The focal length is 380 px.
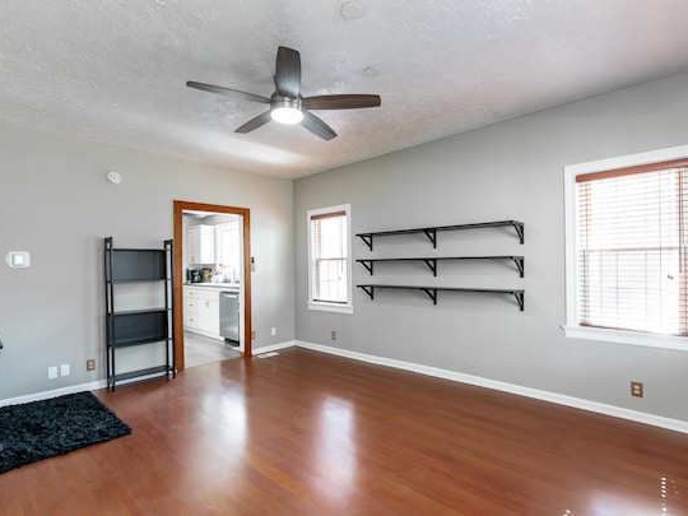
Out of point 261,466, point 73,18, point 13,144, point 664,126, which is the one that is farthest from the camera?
point 13,144

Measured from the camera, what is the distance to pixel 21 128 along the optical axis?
3663 mm

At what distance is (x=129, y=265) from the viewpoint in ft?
14.2

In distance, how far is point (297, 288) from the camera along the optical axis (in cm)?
609

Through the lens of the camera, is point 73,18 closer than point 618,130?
Yes

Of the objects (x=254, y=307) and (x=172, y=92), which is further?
(x=254, y=307)

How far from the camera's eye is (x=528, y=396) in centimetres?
364

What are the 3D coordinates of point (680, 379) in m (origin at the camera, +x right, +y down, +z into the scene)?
(2.51, 0.90, 2.89)

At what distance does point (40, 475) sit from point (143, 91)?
8.98ft

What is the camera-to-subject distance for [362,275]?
16.9 feet

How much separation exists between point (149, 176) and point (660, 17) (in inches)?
186

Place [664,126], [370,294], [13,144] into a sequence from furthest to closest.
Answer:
[370,294] > [13,144] > [664,126]

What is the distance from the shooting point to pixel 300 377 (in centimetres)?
440

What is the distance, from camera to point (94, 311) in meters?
4.11

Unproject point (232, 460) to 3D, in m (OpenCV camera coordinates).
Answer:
(-0.75, 1.36, 2.58)

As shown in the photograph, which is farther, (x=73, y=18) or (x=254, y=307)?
(x=254, y=307)

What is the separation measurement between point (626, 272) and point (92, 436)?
4403 mm

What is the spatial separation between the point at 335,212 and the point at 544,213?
9.09 feet

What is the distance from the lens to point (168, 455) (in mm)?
2644

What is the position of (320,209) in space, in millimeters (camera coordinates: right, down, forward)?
(-349, -718, 5697)

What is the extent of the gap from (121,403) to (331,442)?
2.20 m

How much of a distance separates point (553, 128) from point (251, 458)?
12.0 feet

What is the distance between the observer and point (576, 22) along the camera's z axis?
2.23 metres
